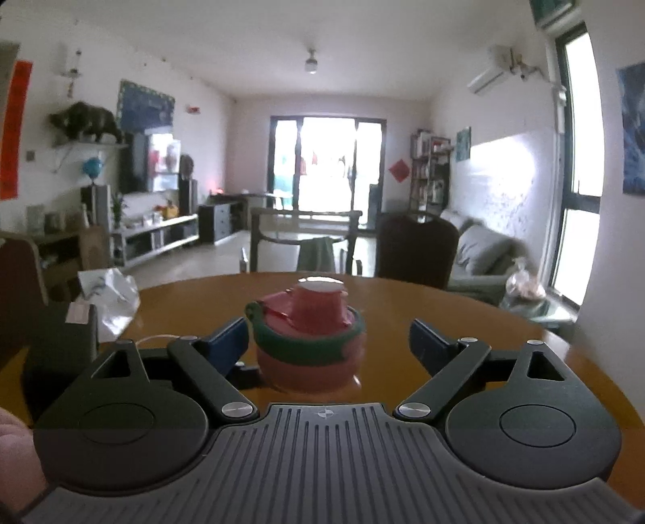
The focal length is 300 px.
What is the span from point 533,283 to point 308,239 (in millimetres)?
1533

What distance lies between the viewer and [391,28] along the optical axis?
2514 millimetres

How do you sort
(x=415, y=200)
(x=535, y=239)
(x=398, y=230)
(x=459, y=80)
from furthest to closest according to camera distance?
(x=415, y=200) > (x=459, y=80) > (x=535, y=239) > (x=398, y=230)

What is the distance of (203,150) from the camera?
475.1cm

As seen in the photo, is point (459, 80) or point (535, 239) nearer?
point (535, 239)

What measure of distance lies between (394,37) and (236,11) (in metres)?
1.81

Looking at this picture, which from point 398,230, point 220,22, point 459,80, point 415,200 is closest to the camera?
point 398,230

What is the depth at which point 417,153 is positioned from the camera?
4.78 m

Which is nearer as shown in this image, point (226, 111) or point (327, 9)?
point (327, 9)

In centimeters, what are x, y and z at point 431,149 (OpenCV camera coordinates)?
(157.0, -167.1, 420.4)

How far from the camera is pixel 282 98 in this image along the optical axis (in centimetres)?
520.4

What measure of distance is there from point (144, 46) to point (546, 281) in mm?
5091

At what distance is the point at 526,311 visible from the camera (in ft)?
5.22

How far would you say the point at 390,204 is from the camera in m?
5.42

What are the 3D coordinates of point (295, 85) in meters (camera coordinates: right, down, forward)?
(-0.607, -3.071, 4.674)

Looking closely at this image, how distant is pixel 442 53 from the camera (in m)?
2.86

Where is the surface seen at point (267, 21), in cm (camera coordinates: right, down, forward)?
(-69.1, -264.4, 251.7)

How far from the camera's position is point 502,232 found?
2.50 m

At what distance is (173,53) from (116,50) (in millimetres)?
964

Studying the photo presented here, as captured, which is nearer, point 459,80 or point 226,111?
point 459,80

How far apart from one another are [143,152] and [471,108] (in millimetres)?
4234

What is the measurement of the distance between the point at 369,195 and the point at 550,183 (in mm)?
3939

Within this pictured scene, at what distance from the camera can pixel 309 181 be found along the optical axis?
5.54 meters
